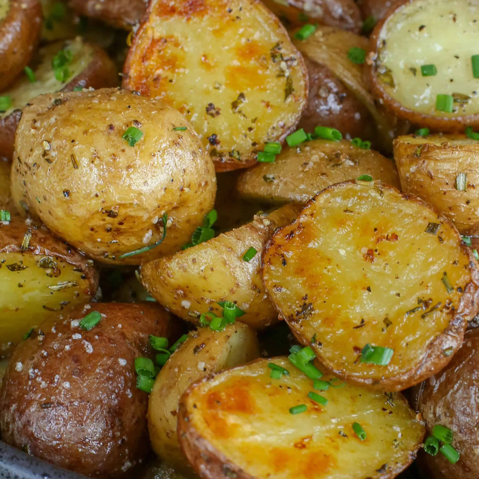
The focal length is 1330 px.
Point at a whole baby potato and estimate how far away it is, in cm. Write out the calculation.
Position in the image: (112, 173)
Edge pixels: (17, 134), (208, 210)
Span in pixels = √((208 − 17)² + (210 − 134)²) = 206 px
Real span ≈ 4.5 cm
Distance = focal length × real span ÷ span in pixels = 1330 × 4.5 ÷ 206 = 29.1 cm
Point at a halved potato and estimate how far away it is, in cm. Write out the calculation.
Position in the image: (293, 443)
Edge pixels: (178, 427), (415, 450)
Span in pixels = √((415 − 178)² + (450 − 427)²) = 238 px
Real span ≈ 4.8 cm
Distance = focal length × real span ÷ span in pixels = 1330 × 4.8 ÷ 238 = 26.8 cm
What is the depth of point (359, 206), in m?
0.294
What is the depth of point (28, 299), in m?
0.304
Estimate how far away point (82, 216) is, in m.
0.291
